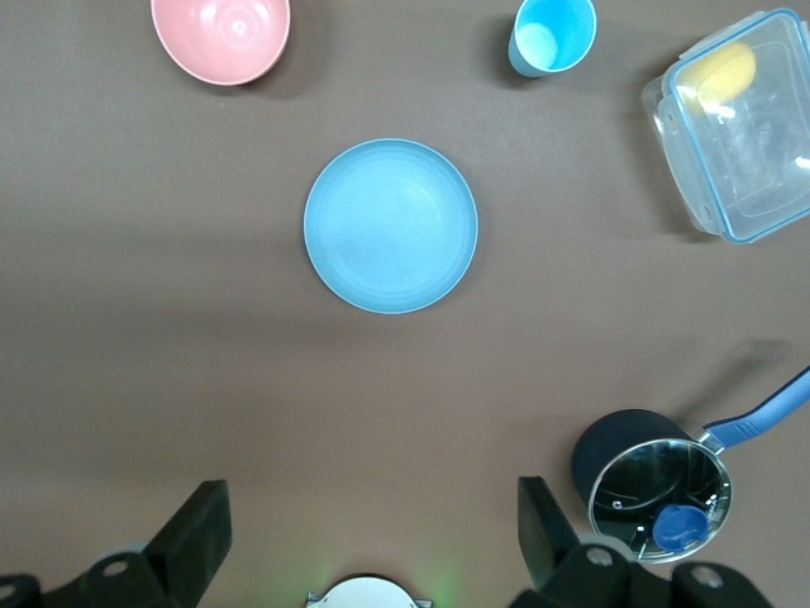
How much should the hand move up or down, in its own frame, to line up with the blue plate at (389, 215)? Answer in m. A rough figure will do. up: 0.12 m
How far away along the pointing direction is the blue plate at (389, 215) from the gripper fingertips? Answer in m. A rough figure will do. approx. 0.43 m
